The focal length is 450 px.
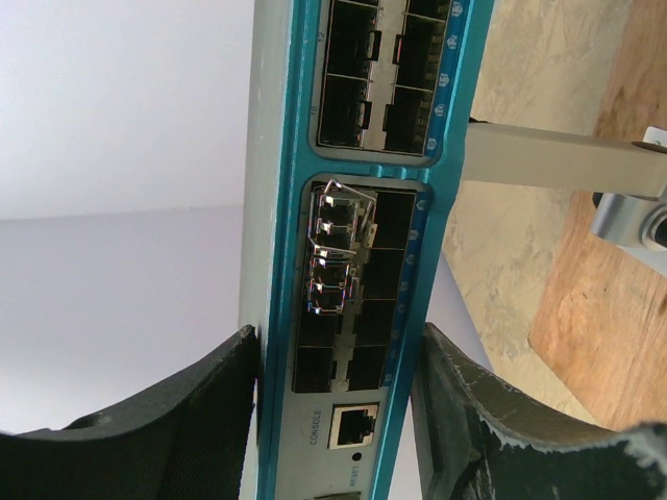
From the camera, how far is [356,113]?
98 millimetres

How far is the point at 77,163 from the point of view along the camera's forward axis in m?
0.64

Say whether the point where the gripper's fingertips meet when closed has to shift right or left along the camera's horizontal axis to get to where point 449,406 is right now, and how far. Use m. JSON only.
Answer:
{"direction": "right", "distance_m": 0.022}

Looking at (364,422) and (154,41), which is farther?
(154,41)

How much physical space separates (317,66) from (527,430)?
0.08 metres

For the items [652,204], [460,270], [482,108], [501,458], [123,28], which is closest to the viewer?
[501,458]

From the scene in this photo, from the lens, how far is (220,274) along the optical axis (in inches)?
26.68

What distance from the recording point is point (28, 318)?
0.61 m

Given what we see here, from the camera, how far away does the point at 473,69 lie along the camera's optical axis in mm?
98

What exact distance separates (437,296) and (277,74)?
24.45 inches

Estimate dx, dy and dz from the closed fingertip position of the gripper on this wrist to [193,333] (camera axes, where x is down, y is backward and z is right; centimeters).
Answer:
(8.8, -47.0, -19.1)

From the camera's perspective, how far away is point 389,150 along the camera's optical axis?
10.1cm

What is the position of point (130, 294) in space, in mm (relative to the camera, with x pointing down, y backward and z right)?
(62, -643, -280)

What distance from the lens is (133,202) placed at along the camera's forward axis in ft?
2.33

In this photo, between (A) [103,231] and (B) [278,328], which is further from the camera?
(A) [103,231]

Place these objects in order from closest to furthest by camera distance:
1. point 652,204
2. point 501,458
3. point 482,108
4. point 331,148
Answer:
point 501,458 < point 331,148 < point 652,204 < point 482,108

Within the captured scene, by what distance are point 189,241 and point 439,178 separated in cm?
64.9

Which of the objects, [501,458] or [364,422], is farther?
[364,422]

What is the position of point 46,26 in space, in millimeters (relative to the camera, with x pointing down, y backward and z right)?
(-242, -506, -309)

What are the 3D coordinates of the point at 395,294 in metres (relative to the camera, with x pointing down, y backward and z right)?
(0.011, -0.114, 0.016)

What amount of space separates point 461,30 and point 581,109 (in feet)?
1.24

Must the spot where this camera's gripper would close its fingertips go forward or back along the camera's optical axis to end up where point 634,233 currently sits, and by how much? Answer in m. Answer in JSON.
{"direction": "forward", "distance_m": 0.135}

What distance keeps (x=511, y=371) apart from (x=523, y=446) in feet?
1.84

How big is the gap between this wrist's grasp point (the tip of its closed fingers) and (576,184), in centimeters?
19.1

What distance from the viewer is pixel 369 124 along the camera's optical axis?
98 mm

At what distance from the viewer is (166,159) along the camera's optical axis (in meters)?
0.66

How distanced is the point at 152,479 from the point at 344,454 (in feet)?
0.25
